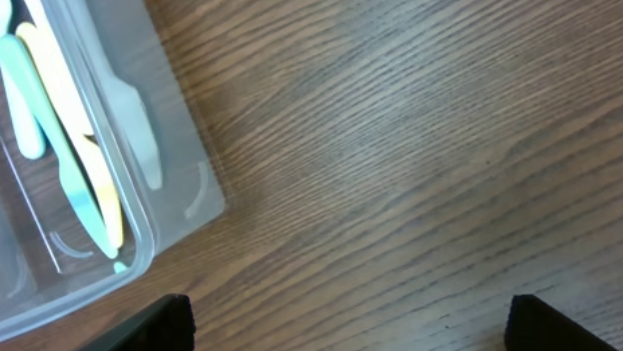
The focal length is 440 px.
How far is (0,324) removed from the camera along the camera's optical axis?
25.4 centimetres

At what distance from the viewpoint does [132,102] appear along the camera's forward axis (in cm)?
31.0

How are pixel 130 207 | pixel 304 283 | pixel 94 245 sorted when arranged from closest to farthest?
1. pixel 130 207
2. pixel 304 283
3. pixel 94 245

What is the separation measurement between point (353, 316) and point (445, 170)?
0.113 m

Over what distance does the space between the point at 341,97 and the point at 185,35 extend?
116 mm

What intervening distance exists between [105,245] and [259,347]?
0.135 metres

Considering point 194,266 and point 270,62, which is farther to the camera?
point 194,266

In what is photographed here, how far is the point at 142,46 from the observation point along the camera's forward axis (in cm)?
30.5

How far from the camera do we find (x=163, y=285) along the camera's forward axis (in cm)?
33.0

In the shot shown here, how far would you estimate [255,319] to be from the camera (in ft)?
1.019

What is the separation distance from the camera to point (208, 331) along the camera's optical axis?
324mm

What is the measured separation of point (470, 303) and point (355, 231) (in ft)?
0.271

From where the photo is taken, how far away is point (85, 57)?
9.96 inches

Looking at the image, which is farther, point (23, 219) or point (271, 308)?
point (23, 219)

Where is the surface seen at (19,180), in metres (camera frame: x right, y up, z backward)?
(-0.228, -0.004, -0.357)

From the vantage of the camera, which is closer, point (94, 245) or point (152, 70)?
point (152, 70)

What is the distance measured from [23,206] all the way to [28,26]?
0.456 feet

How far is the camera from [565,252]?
0.791ft

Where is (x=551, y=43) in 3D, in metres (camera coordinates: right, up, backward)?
(0.132, 0.073, -0.228)

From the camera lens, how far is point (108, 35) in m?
0.312

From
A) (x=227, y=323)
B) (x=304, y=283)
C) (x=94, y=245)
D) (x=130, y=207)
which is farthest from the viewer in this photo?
(x=94, y=245)

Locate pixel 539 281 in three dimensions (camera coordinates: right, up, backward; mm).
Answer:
(134, -62, -248)

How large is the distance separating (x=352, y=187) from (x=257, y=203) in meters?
0.067
